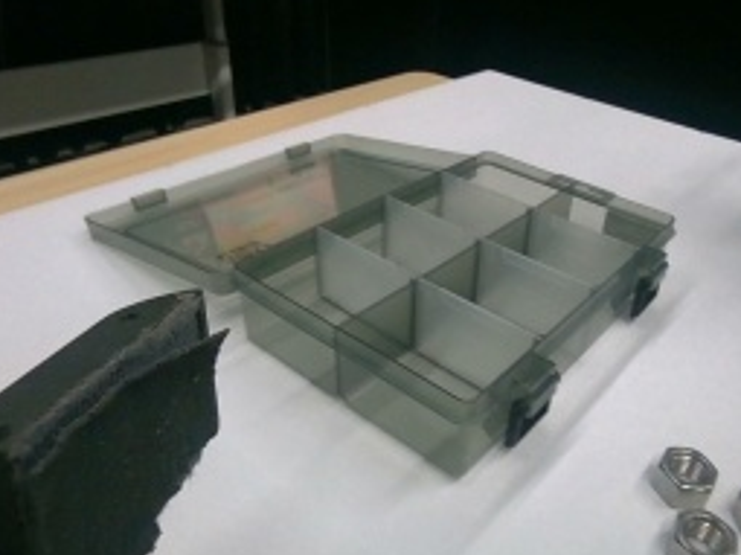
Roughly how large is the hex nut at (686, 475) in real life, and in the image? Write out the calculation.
True size ≈ 2.3 cm
Opposite edges: (664, 499), (705, 457)
Apparent size = √((705 - 664)² + (499 - 457)²) = 59 px
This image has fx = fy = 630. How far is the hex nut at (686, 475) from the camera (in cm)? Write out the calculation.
Depth = focal length · true size / apparent size = 630 · 2.3 / 59 = 24.6 cm
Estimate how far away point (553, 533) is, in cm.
22.5
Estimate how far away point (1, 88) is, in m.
1.40
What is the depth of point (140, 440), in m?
0.07
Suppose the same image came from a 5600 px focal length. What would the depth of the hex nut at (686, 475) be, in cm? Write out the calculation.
Depth = focal length · true size / apparent size = 5600 · 2.3 / 59 = 218.3 cm
